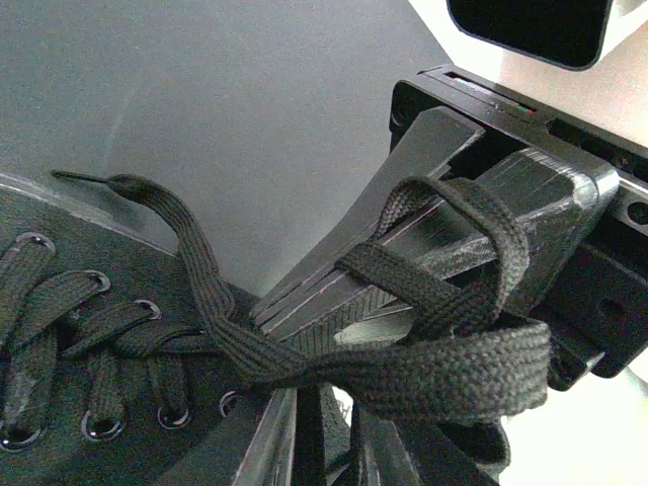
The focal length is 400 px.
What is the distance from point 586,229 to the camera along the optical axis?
0.096 m

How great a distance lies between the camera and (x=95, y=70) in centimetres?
17.5

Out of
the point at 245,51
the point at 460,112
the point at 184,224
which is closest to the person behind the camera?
the point at 460,112

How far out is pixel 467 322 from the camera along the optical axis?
0.231 feet

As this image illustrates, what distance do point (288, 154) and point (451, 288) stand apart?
0.183m

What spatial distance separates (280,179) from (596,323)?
16.9 cm

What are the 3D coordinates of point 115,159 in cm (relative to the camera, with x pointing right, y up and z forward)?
(-8.9, 3.7, 16.8)

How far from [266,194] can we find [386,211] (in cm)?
13.6

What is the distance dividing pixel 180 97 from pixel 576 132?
17.7 cm

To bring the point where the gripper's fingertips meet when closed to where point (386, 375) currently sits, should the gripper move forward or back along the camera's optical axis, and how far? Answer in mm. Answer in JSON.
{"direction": "back", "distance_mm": 38}

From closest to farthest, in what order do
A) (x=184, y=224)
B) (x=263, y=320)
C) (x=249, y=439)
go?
(x=249, y=439) < (x=263, y=320) < (x=184, y=224)

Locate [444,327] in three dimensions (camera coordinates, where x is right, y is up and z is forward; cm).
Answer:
(2.2, -1.5, 7.2)

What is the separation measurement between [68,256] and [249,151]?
0.129 meters

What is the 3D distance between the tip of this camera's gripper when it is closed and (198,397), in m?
0.038

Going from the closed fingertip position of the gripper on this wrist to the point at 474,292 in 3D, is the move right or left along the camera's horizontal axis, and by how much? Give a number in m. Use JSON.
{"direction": "right", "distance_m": 0.027}

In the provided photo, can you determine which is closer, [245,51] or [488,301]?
[488,301]

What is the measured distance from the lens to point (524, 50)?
9.5 cm

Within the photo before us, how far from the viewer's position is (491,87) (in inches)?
5.01

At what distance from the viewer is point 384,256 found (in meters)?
0.087

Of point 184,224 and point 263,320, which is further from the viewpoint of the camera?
point 184,224

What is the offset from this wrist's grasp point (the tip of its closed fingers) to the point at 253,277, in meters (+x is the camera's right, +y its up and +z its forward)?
(-0.035, 0.018, 0.099)

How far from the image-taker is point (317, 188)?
9.84 inches

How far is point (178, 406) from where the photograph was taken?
0.340 ft

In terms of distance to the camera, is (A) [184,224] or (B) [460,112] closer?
(B) [460,112]

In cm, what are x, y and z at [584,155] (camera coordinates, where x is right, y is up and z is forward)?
(6.4, 2.2, 9.6)

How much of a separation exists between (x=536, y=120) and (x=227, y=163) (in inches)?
5.81

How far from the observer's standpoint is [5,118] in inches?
5.68
